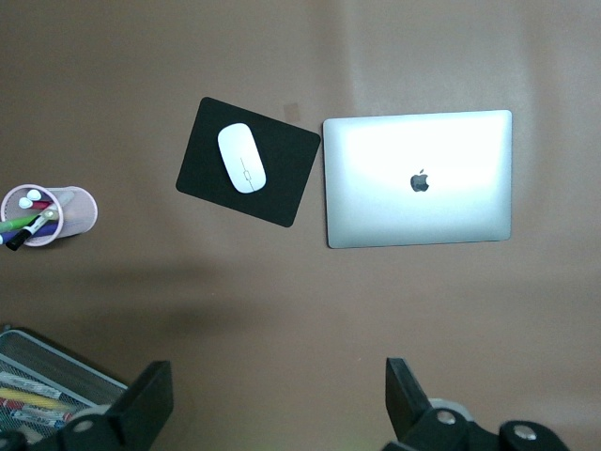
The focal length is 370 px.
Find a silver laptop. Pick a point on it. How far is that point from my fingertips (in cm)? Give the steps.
Where the fingertips would meet: at (280, 367), depth ~ 16.4 cm
Silver laptop: at (416, 178), depth ~ 59.0 cm
Ahead = object depth - fingertip depth = 59.0 - 16.4 = 42.6 cm
Right of the fingertips ~ 19.4 cm
Down from the fingertips ~ -14.4 cm
Straight-line distance = sqrt(ahead**2 + right**2 + down**2) = sqrt(42.6**2 + 19.4**2 + (-14.4)**2) = 49.0 cm
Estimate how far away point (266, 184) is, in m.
0.603
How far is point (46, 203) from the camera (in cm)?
53.8
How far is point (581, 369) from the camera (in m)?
0.624
